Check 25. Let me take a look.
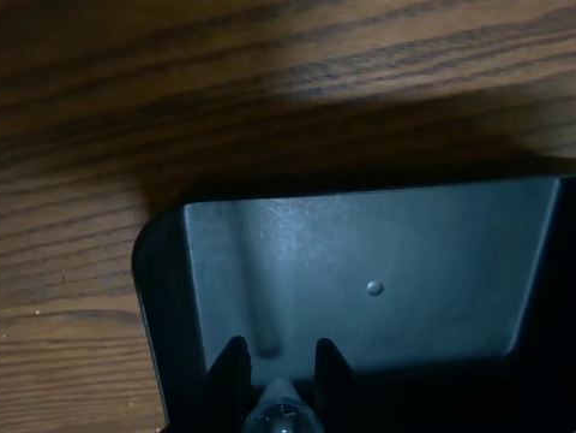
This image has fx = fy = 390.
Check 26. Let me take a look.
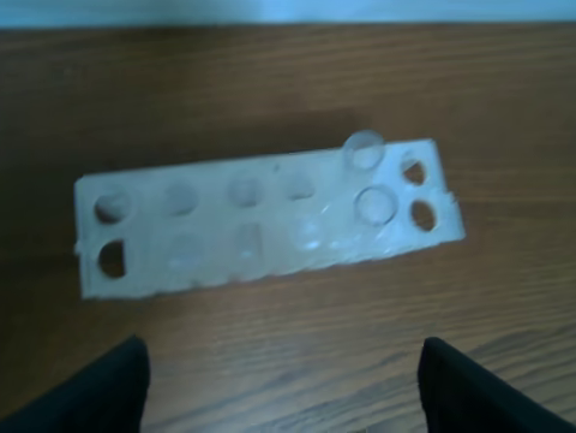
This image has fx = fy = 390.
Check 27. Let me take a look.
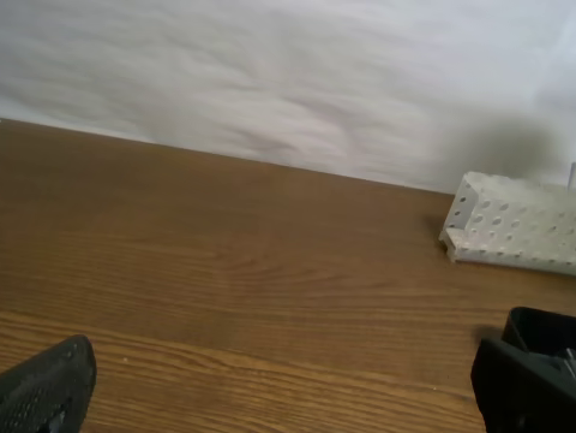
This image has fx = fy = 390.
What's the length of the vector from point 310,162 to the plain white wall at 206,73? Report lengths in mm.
211
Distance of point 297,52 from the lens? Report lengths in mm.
549
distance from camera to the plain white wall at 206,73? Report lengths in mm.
572
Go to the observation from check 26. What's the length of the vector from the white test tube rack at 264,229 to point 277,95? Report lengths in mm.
151
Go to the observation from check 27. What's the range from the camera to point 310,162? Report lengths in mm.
634
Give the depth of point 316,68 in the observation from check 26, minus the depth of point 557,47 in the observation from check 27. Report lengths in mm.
-211
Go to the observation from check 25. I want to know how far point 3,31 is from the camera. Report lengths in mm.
120
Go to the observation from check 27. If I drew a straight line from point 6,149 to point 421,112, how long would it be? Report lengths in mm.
599
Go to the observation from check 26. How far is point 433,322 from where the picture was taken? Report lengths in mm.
282
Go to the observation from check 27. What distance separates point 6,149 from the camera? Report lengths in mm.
537
